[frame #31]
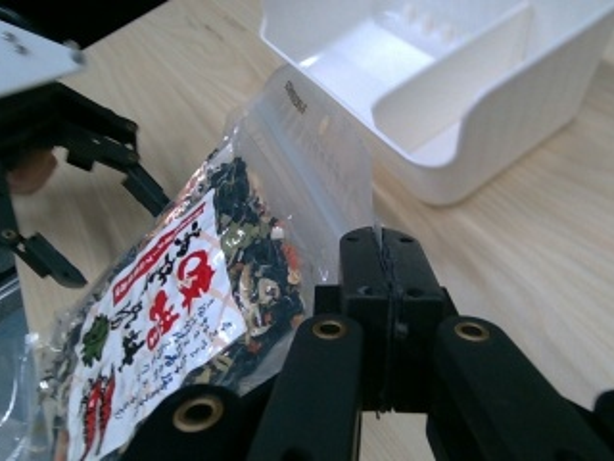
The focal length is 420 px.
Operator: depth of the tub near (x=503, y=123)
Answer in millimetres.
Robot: Roughly 210 mm
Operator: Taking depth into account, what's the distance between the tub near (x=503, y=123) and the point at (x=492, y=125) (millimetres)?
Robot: Roughly 10 mm
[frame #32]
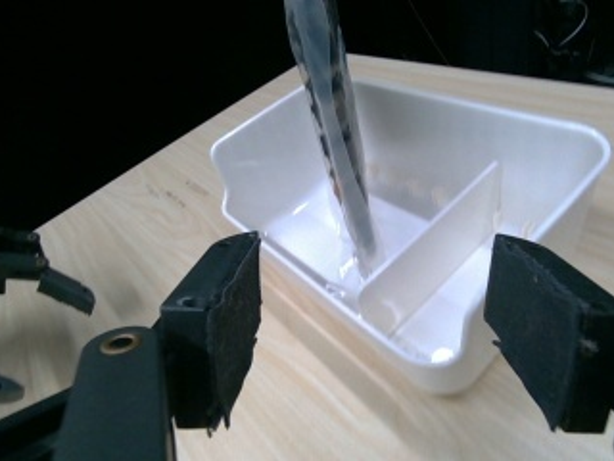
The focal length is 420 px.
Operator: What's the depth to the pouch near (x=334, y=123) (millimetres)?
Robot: Roughly 186 mm
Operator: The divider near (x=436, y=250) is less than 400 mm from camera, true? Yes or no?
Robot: Yes
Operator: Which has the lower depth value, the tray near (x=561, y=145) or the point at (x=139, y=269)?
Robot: The tray near (x=561, y=145)
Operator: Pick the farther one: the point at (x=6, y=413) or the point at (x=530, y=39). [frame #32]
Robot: The point at (x=530, y=39)
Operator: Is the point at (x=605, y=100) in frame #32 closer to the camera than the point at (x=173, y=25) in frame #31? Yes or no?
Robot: Yes
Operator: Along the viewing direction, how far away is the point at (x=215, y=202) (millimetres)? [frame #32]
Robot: Roughly 433 mm
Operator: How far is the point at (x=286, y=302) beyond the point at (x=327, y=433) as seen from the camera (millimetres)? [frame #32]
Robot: Roughly 77 mm
